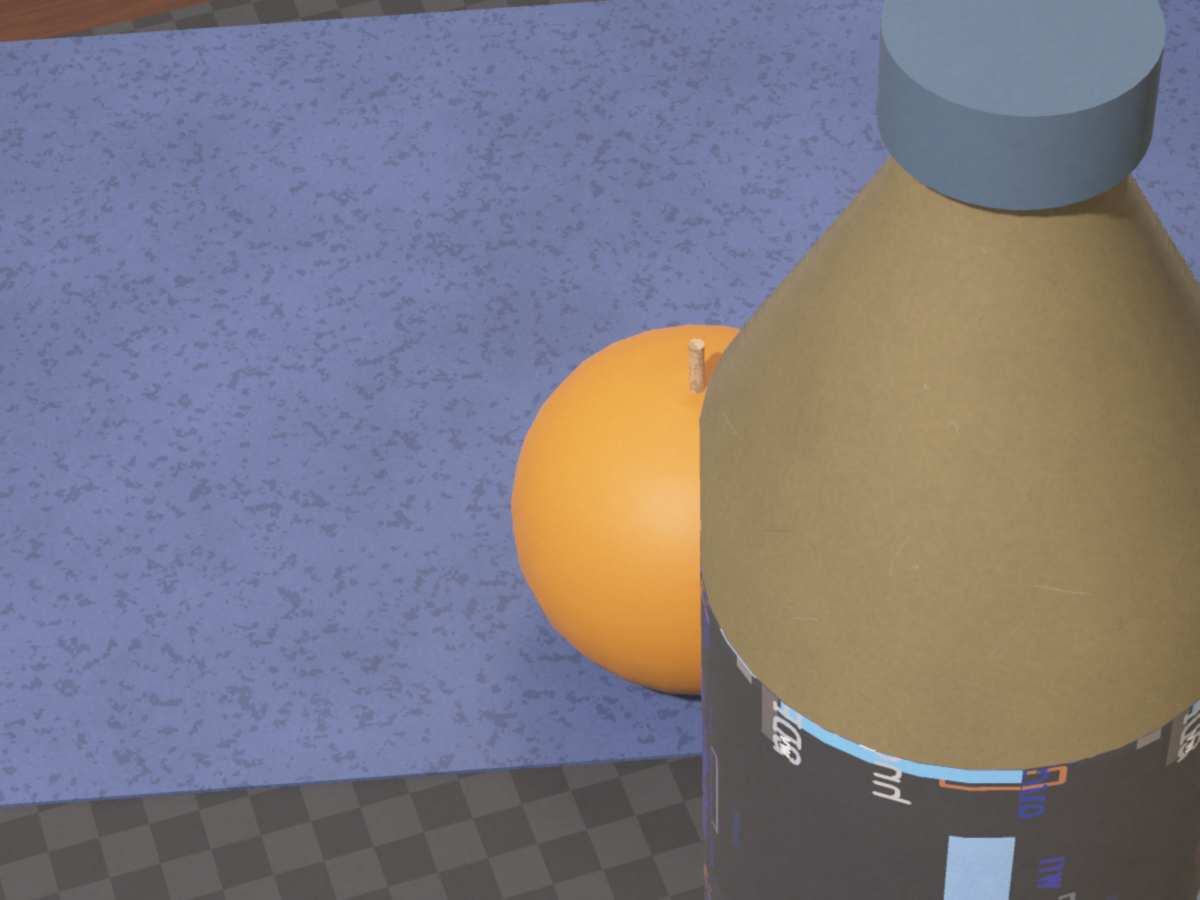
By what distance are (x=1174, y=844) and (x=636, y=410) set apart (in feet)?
0.455

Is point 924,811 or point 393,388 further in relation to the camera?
point 393,388

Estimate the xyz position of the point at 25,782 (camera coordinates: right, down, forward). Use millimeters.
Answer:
(-97, 56, 526)

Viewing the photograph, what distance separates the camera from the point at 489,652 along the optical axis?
542mm

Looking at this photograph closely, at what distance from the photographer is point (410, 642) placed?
54.5 cm

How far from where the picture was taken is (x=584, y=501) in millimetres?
500

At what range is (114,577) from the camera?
0.557 meters

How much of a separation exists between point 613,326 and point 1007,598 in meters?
0.254

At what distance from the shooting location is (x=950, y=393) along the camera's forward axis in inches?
13.50

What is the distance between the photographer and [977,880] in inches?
15.10

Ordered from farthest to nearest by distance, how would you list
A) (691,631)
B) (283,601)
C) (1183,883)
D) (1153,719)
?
(283,601), (691,631), (1183,883), (1153,719)

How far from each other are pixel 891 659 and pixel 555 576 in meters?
0.157

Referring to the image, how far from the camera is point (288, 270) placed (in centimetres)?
61.0

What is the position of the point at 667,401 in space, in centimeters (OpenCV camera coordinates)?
(1.1, -0.8, 50.2)

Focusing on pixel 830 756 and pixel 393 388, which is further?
pixel 393 388

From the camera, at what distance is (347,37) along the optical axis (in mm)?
659

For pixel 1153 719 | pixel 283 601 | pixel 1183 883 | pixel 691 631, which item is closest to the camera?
pixel 1153 719

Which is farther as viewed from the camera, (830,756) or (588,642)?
(588,642)

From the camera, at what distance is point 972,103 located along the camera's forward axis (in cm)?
32.1

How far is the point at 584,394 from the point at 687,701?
60 mm

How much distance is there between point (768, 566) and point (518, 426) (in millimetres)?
221

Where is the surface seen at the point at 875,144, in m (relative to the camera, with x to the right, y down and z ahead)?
(0.056, -0.062, 0.630)

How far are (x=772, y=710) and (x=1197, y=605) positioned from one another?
54 mm
